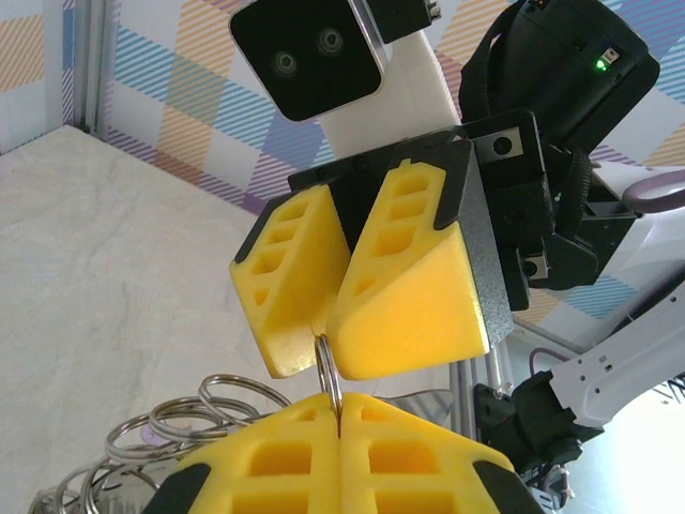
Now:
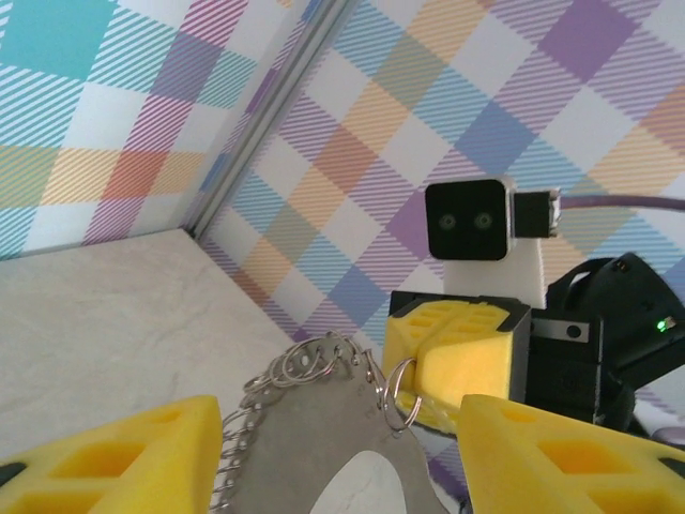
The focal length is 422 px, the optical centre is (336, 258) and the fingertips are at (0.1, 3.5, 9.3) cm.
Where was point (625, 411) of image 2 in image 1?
[581, 182]
